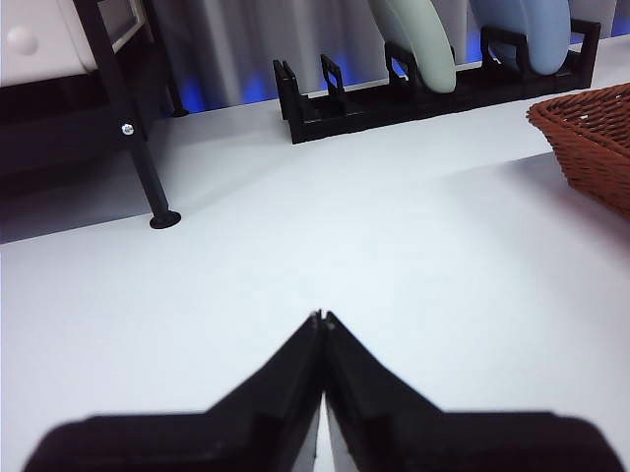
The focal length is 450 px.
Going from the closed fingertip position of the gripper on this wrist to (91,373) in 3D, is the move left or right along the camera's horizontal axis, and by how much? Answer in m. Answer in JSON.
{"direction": "left", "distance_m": 0.141}

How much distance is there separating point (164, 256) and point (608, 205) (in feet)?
1.171

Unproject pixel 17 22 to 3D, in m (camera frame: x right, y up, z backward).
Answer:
(-0.221, 0.155, -0.321)

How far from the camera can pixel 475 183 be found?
41.2cm

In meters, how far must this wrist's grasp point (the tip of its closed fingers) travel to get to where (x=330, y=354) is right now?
0.030

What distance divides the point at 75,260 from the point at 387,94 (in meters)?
0.424

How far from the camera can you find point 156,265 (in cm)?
36.5

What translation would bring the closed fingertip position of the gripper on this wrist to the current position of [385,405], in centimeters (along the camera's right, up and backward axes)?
(1.1, -0.3, 5.3)

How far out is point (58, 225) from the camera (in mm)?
443

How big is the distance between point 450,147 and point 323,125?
0.156m

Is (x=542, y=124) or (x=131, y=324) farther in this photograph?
(x=542, y=124)

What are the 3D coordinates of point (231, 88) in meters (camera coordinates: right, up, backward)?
(-0.151, 0.247, -0.748)

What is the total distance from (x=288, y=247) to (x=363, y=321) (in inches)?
4.15

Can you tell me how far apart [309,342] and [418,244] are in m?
0.250

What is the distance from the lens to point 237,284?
1.080 feet

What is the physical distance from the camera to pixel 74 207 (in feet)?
1.546

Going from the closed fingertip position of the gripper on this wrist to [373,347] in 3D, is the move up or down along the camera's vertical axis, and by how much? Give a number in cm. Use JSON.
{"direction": "down", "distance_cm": 3.9}

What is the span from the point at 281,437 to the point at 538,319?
23.9cm

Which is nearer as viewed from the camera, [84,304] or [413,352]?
[413,352]

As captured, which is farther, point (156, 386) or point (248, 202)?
point (248, 202)

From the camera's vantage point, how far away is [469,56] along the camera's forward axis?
78.1cm

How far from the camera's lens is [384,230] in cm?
36.6

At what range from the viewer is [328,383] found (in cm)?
10.8

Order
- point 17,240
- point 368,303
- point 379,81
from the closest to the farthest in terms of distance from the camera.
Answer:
1. point 368,303
2. point 17,240
3. point 379,81

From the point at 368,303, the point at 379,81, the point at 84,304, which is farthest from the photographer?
the point at 379,81

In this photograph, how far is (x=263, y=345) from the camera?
0.905ft

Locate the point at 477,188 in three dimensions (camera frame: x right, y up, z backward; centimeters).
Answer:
(14.0, 4.4, -40.4)
